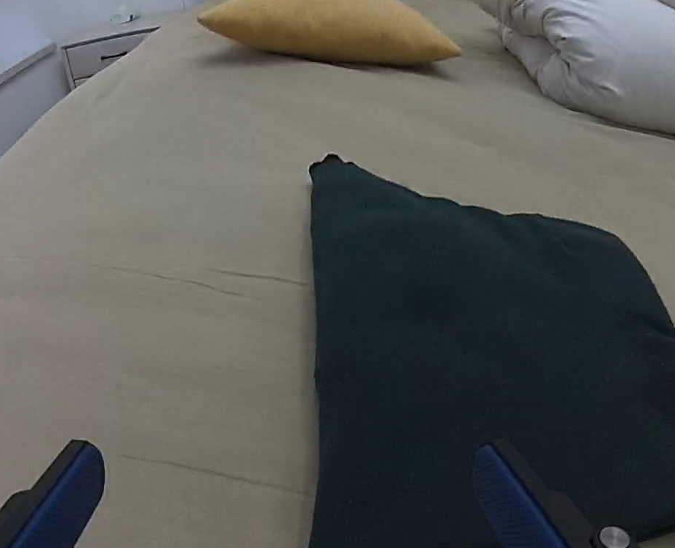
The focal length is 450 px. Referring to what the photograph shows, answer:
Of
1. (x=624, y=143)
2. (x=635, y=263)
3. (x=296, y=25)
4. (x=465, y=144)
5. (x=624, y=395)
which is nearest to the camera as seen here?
(x=624, y=395)

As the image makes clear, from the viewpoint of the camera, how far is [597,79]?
557mm

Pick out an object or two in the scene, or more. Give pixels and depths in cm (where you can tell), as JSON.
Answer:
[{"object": "sheet", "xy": [139, 317], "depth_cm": 25.9}, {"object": "duvet", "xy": [637, 53]}, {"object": "garment", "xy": [468, 375], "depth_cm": 23.2}, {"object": "pillow", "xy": [329, 23], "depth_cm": 64.5}]

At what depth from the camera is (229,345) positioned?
9.79 inches

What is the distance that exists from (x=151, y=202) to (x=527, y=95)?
623 mm

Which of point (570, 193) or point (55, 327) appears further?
point (570, 193)

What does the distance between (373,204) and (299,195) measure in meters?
0.064

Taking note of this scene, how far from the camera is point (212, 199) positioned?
1.182 ft

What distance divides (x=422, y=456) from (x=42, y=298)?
267 mm

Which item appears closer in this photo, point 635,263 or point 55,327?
point 55,327

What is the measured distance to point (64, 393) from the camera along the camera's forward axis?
21.3cm

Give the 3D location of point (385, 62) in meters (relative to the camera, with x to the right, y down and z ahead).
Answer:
(0.089, -0.358, 0.701)

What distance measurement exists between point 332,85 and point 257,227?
1.153ft

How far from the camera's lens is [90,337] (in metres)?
0.245

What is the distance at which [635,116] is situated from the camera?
57.4 cm

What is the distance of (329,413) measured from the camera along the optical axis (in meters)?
0.210

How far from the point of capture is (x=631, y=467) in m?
0.188

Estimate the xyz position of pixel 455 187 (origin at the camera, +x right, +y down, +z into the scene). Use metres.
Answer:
(0.108, -0.079, 0.395)
